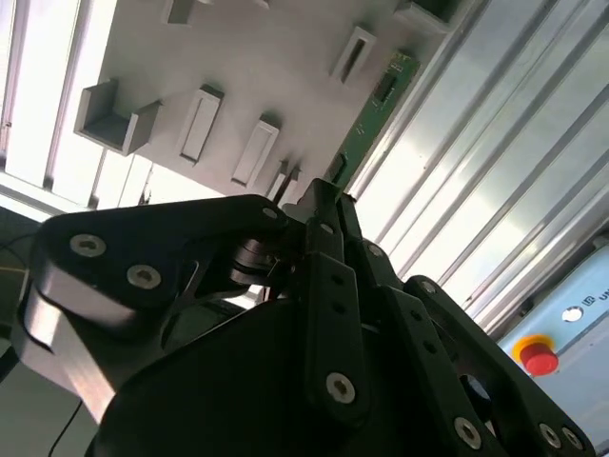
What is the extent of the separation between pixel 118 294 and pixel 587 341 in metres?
0.423

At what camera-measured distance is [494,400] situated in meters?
0.096

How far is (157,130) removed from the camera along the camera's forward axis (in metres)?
0.290

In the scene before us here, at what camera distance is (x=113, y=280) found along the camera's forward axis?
70 millimetres

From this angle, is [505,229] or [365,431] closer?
[365,431]

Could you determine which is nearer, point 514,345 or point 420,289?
point 420,289

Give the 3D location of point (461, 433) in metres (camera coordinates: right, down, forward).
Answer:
(0.028, 0.036, 0.065)

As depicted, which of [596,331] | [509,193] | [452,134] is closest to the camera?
[452,134]

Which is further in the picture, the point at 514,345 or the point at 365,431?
the point at 514,345

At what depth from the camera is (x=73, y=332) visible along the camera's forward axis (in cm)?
6.9

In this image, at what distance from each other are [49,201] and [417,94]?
1.059ft

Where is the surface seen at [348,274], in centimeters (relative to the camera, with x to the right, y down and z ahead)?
(1.2, 1.3, 10.0)

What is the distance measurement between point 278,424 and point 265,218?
0.204 ft

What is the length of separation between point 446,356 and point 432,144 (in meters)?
0.242

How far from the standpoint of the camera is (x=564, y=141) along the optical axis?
293 mm

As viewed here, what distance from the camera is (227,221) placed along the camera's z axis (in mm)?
103

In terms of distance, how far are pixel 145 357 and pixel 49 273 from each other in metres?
0.023

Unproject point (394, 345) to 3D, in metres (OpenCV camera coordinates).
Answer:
(0.022, 0.028, 0.089)

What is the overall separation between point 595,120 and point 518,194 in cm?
7.5

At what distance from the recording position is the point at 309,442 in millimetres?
61

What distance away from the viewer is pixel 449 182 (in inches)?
12.28

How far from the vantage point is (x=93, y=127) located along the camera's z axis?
263mm

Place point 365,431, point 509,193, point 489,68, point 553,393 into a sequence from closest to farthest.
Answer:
point 365,431
point 489,68
point 509,193
point 553,393
